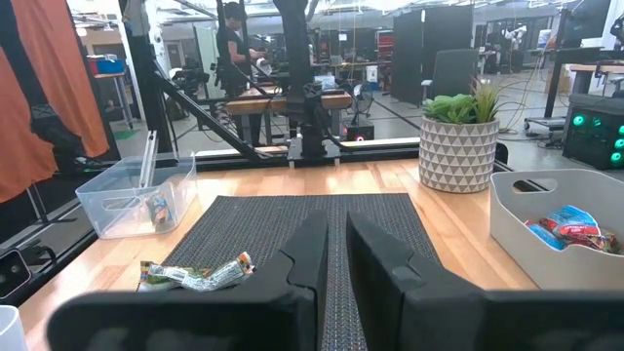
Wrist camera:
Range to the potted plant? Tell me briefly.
Depth: 54 centimeters.

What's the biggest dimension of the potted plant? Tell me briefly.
Approximately 17 centimeters.

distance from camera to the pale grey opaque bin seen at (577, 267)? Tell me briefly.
Approximately 28 centimeters.

